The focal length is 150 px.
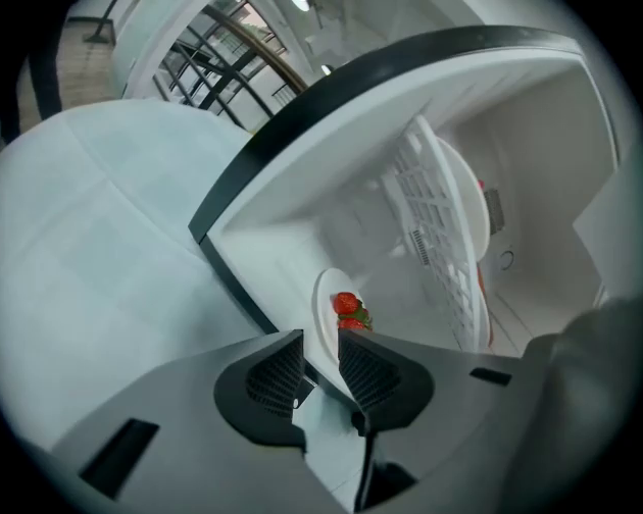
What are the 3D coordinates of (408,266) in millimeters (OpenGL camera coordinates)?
(175, -20, -287)

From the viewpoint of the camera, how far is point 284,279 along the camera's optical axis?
0.525 feet

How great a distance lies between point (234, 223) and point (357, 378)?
0.451ft

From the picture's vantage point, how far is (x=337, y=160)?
0.107 m

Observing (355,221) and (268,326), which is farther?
(355,221)

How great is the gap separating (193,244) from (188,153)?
151 mm

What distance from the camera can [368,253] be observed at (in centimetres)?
29.6

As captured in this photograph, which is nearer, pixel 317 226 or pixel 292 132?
pixel 292 132

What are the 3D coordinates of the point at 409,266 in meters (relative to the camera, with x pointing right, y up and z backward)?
(0.177, -0.020, -0.287)

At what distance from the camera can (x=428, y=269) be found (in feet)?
0.916

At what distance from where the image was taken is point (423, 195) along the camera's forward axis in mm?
146

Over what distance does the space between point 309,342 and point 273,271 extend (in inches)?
3.33

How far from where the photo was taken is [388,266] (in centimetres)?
29.7

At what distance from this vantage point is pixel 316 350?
0.156m

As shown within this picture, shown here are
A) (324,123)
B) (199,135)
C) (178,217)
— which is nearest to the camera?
(324,123)

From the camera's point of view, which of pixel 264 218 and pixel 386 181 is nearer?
pixel 264 218

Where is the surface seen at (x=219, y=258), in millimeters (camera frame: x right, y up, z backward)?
(-87, -2, -118)

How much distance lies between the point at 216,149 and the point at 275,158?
0.823ft

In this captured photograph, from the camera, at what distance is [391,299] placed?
323 mm

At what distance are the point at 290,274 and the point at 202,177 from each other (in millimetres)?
187

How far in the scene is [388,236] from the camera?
0.274 m

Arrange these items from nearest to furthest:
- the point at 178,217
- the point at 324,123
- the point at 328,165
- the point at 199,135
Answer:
the point at 324,123, the point at 328,165, the point at 178,217, the point at 199,135

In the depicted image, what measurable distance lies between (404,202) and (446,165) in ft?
0.581
